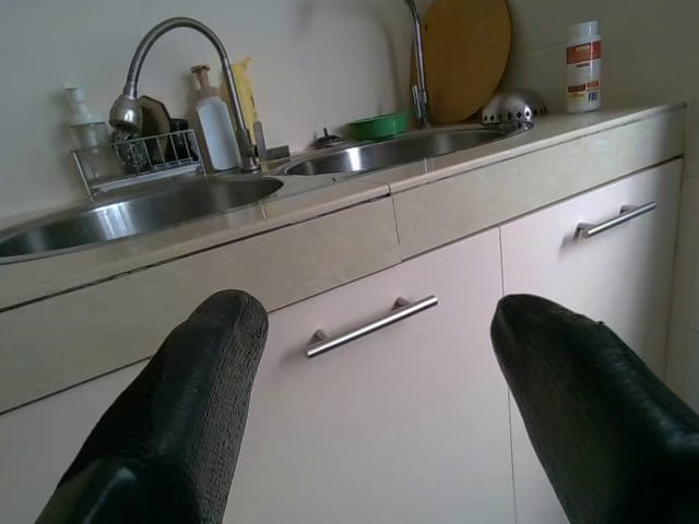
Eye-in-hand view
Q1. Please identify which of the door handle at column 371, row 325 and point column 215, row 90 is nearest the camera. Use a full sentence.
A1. In the depth comparison of the door handle at column 371, row 325 and point column 215, row 90, the closer one is the door handle at column 371, row 325.

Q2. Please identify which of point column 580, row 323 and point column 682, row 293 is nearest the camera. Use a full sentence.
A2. In the depth comparison of point column 580, row 323 and point column 682, row 293, the closer one is point column 580, row 323.

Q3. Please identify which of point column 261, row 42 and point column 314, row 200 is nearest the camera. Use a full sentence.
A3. In the depth comparison of point column 261, row 42 and point column 314, row 200, the closer one is point column 314, row 200.

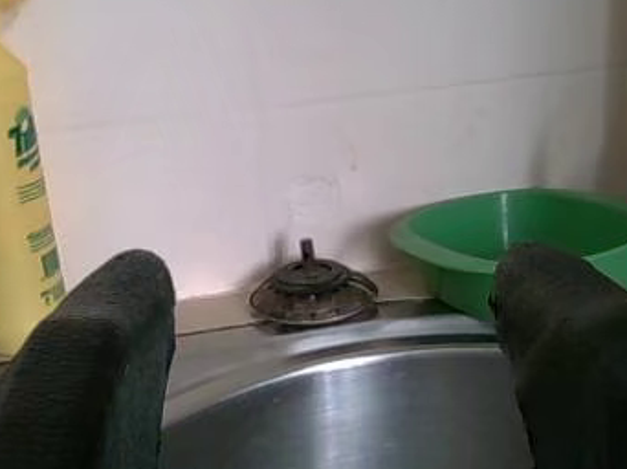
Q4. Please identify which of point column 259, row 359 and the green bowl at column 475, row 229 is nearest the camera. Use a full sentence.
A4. In the depth comparison of point column 259, row 359 and the green bowl at column 475, row 229, the closer one is point column 259, row 359.

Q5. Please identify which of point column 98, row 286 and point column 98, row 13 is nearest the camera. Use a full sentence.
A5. In the depth comparison of point column 98, row 286 and point column 98, row 13, the closer one is point column 98, row 286.

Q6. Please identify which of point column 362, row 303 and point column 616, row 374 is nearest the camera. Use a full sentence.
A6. In the depth comparison of point column 362, row 303 and point column 616, row 374, the closer one is point column 616, row 374.

